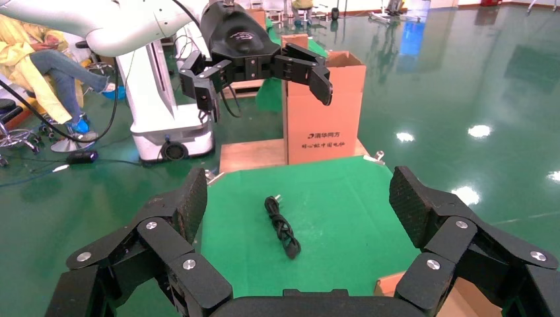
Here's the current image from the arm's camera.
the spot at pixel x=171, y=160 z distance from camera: 2.22 m
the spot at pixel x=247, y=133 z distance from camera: 2.42 m
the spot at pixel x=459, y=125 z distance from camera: 2.28 m
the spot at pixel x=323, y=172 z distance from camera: 0.94 m
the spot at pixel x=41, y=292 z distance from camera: 1.35 m
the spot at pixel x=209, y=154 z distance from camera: 2.23 m
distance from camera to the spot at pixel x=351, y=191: 0.86 m
